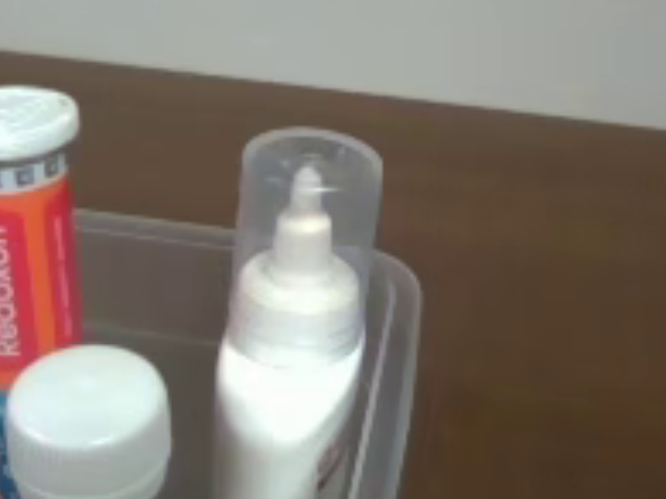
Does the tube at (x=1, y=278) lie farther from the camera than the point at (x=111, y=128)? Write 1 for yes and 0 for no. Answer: 0
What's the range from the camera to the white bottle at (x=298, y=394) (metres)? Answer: 0.239 m
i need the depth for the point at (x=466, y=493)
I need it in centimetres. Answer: 36.0 cm
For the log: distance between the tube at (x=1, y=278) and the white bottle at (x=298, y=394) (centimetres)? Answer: 7.6 cm
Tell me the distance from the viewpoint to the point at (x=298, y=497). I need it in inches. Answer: 9.5 in
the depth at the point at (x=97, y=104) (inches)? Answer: 23.8 in
